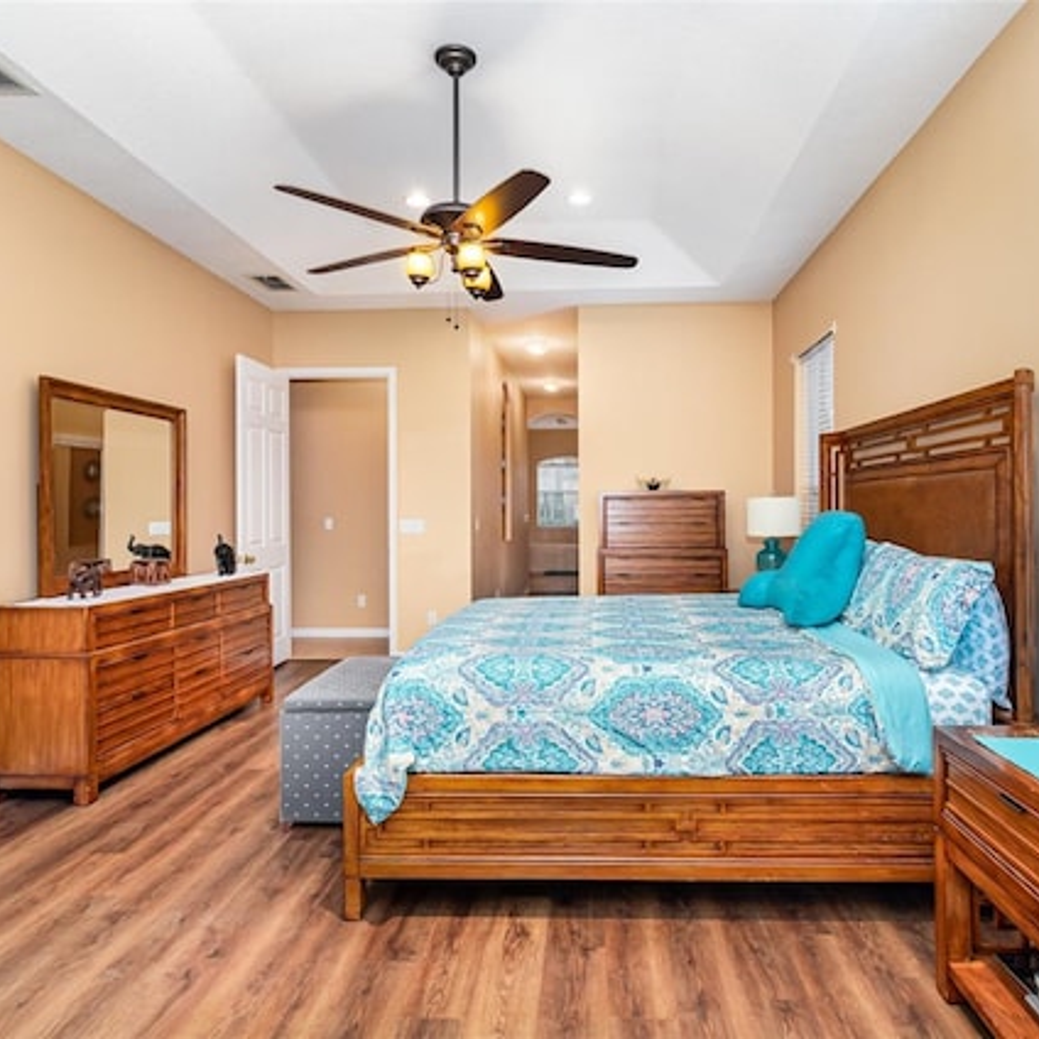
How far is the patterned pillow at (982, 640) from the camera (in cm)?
221.5
